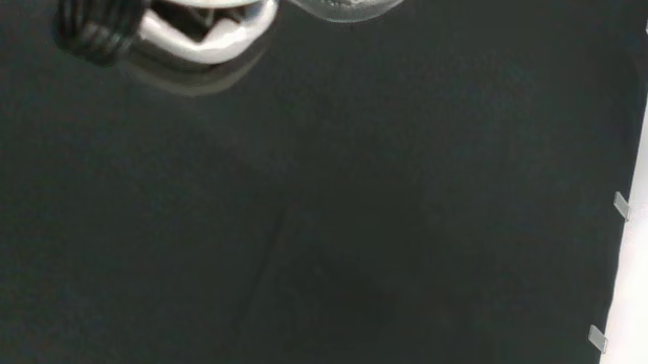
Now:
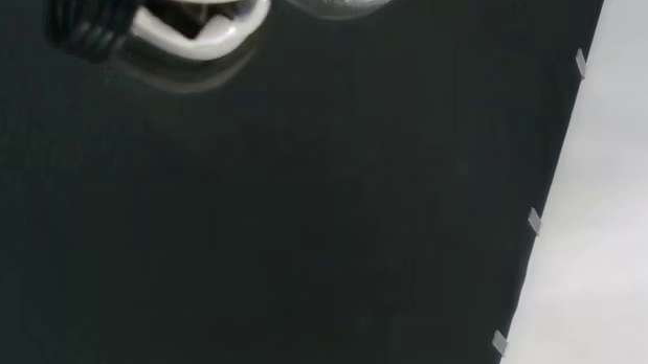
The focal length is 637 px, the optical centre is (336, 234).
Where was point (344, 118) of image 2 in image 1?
[400, 117]
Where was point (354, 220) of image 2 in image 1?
[422, 220]
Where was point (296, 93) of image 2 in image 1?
[347, 96]
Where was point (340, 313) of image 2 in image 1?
[418, 317]
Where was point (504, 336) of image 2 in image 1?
[601, 331]
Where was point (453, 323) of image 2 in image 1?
[543, 321]
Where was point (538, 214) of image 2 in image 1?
[625, 198]
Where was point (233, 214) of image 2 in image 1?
[296, 224]
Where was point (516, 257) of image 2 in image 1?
[606, 246]
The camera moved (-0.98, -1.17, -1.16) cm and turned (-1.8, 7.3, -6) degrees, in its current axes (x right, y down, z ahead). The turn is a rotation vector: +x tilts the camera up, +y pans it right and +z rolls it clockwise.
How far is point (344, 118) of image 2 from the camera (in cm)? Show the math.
Same point in image 1: (400, 117)
Lens distortion: small
With the camera's turn undone = (400, 117) rotated by (1.8, -7.3, 6) degrees = (332, 100)
Shift in y = 100 - 118 = -18 px
Pixels from centre = 100 - 234 = -134 px
Depth = (focal length * move down - pixels from centre * move ahead) / shift = (637 * (-1.17) - (-134) * (-1.16)) / (-18) = (-745.29 - 155.44) / (-18) = -900.73 / (-18) = 50.0 cm
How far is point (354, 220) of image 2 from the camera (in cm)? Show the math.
Same point in image 1: (422, 220)
Lens distortion: small
With the camera's turn undone = (422, 220) rotated by (1.8, -7.3, 6) degrees = (343, 205)
Shift in y = 205 - 220 = -15 px
Pixels from centre = 205 - 234 = -29 px
Depth = (focal length * move down - pixels from centre * move ahead) / shift = (637 * (-1.17) - (-29) * (-1.16)) / (-15) = (-745.29 - 33.64) / (-15) = -778.93 / (-15) = 51.9 cm
